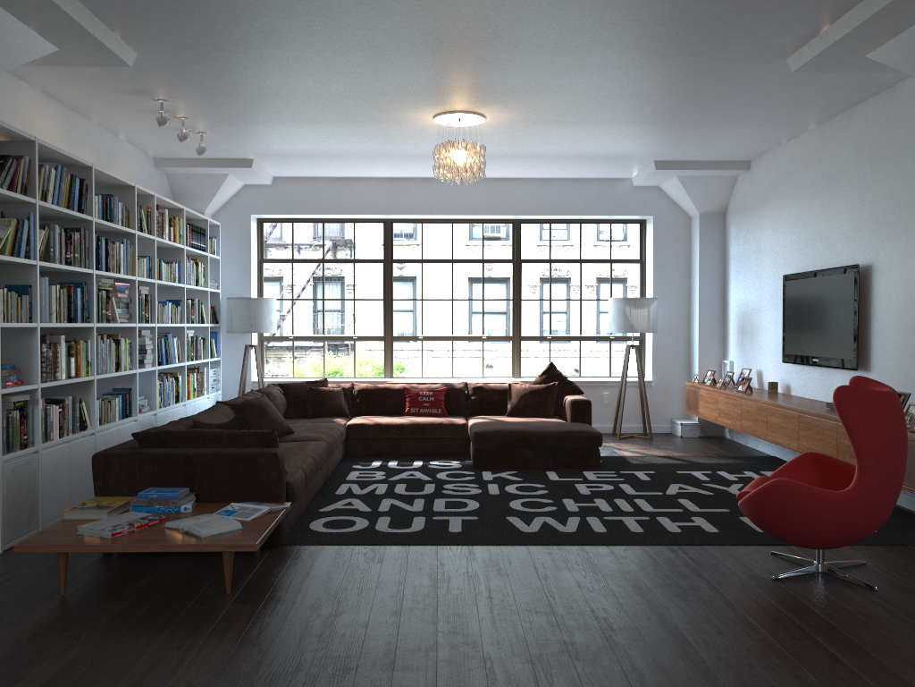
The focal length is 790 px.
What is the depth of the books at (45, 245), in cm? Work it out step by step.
Edges: (46, 224), (46, 261)
True size ≈ 23.7 cm
Size in the image = 261 − 224 = 37 px
Depth = focal length × true size / size in the image = 790 × 23.7 / 37 = 506.0 cm
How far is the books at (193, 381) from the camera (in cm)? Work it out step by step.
Edges: (194, 368), (194, 398)
True size ≈ 31.4 cm
Size in the image = 398 − 368 = 30 px
Depth = focal length × true size / size in the image = 790 × 31.4 / 30 = 826.9 cm
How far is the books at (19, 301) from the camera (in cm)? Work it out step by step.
Edges: (17, 284), (17, 322)
True size ≈ 22.8 cm
Size in the image = 322 − 284 = 38 px
Depth = focal length × true size / size in the image = 790 × 22.8 / 38 = 474.0 cm
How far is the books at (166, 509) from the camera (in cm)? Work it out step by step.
Edges: (130, 511), (194, 503)
True size ≈ 35.4 cm
Size in the image = √((194 − 130)² + (511 − 503)²) = 64 px
Depth = focal length × true size / size in the image = 790 × 35.4 / 64 = 437.0 cm
